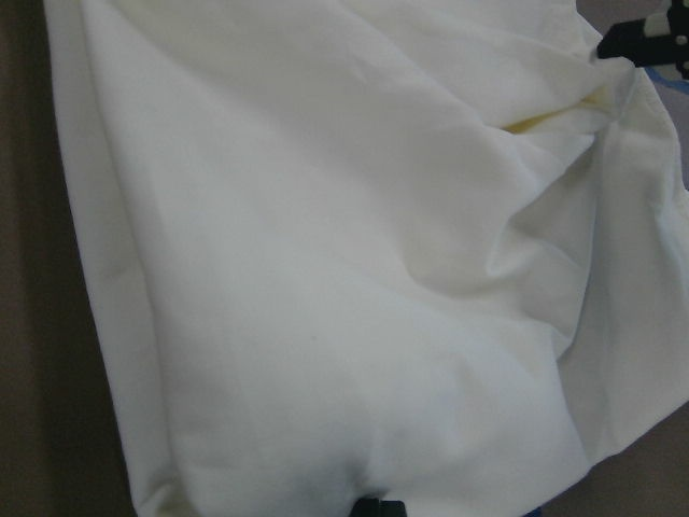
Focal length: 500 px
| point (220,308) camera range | 144 millimeters. |
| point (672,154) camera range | 274 millimeters. |
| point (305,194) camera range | 185 millimeters. |
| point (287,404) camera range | 142 millimeters. |
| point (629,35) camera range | 253 millimeters. |
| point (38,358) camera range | 149 millimeters. |
